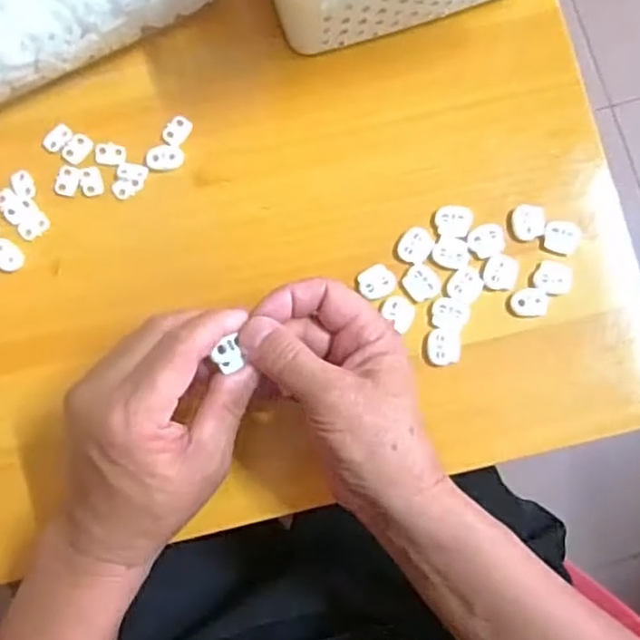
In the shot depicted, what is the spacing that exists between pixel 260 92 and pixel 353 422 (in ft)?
0.772

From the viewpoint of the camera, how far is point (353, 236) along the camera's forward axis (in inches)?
16.86

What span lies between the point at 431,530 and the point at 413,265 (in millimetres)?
168

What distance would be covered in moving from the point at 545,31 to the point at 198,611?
45.7cm

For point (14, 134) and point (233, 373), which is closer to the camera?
point (233, 373)

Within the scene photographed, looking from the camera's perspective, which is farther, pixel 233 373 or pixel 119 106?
pixel 119 106

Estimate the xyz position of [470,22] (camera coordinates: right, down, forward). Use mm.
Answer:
(99, -196, 445)

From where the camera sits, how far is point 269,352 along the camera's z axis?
1.112 feet

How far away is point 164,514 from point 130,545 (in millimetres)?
22

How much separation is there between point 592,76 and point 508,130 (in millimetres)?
665

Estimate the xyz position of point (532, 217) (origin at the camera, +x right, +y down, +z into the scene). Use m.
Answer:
(0.134, -0.065, 0.425)

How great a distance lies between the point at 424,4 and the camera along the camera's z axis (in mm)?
405

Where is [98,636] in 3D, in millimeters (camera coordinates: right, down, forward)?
(-109, 156, 332)

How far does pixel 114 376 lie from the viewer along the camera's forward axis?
0.316 meters

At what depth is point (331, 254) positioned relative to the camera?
42.7cm

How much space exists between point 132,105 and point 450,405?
10.98 inches

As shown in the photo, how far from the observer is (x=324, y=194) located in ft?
1.422

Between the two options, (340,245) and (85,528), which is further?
(340,245)

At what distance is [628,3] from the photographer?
1148mm

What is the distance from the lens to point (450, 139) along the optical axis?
17.25 inches

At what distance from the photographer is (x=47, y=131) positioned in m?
0.434
